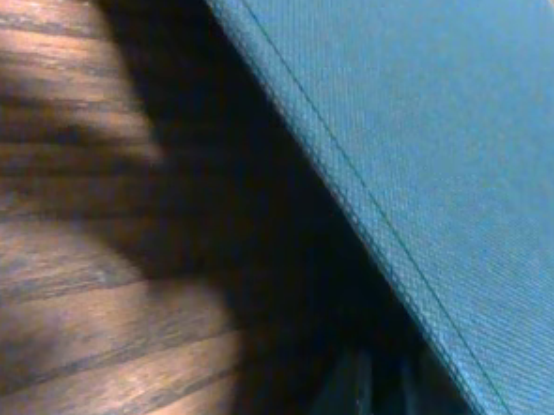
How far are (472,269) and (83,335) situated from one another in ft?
0.20

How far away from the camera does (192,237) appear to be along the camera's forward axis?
124mm

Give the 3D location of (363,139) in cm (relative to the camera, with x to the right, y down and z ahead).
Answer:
(1.3, -1.0, 9.1)

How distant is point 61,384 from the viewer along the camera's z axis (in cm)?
10.2

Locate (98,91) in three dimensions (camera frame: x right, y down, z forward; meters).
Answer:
(-0.029, -0.020, 0.109)

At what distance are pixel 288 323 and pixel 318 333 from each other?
0.01 m

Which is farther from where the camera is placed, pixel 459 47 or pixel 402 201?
pixel 459 47

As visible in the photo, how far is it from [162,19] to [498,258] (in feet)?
0.25

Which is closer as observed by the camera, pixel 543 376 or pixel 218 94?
pixel 543 376

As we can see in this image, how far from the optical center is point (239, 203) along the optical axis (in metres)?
0.14

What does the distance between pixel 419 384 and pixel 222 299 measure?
0.06 metres

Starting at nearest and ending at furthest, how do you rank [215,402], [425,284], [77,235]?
[425,284]
[77,235]
[215,402]

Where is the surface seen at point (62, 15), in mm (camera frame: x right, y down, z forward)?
(-34, -31, 104)

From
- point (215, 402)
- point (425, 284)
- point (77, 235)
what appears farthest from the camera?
point (215, 402)

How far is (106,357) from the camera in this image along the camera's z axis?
10.9 cm

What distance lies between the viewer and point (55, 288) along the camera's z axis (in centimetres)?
10.2

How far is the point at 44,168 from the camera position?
0.10 meters

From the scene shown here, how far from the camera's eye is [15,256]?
9.7 cm

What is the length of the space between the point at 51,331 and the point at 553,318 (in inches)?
3.23

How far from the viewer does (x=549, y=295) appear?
0.347ft

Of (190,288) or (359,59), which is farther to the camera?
(190,288)

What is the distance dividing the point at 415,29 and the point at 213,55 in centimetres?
4.3

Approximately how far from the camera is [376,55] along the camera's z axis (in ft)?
0.34
